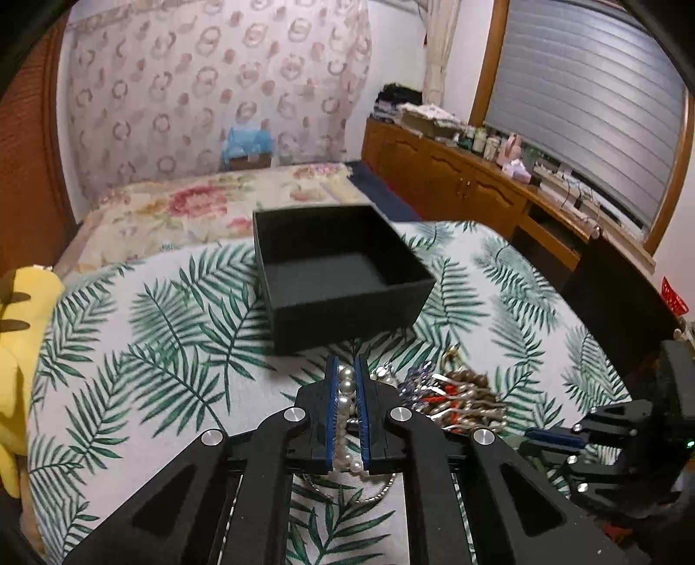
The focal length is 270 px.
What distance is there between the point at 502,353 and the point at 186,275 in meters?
0.33

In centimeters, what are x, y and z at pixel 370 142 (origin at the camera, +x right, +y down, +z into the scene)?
(19.8, -128.6, 198.2)

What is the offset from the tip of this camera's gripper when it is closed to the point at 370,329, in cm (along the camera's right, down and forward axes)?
(2.0, -0.7, 8.7)

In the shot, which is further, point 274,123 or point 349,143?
point 349,143

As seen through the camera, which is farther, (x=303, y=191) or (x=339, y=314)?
(x=303, y=191)

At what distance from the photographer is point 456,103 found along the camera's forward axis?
1.53m

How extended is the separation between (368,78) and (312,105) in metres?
0.54

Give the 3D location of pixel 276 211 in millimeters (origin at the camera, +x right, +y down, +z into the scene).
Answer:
(-69, -82, 243)

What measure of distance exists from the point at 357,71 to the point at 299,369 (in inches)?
88.71

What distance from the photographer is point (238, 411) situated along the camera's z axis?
0.16 m

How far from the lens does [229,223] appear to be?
0.82 metres

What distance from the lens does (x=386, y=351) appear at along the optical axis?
21.9 cm

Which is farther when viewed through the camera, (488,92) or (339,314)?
(488,92)

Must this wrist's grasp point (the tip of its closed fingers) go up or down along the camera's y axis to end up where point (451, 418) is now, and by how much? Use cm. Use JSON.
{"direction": "down", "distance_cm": 5.1}

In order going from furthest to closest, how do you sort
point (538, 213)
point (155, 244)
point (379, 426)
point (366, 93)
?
point (366, 93) → point (538, 213) → point (155, 244) → point (379, 426)

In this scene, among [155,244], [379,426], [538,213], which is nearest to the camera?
[379,426]

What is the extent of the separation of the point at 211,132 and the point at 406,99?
1.49 metres

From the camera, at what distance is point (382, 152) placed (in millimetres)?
1892

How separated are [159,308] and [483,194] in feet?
4.87

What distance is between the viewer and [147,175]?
1398 mm

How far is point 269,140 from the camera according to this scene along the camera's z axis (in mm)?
1666

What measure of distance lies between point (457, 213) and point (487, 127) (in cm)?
84.0

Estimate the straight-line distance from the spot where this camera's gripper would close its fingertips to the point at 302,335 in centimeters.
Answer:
6.8

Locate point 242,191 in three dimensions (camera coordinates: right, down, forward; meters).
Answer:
(-0.446, -0.444, 1.020)

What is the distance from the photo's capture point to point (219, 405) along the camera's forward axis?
16.2 centimetres

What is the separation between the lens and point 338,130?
6.097 feet

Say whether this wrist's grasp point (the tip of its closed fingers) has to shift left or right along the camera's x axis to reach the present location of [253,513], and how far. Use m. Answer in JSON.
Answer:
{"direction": "left", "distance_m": 0.019}
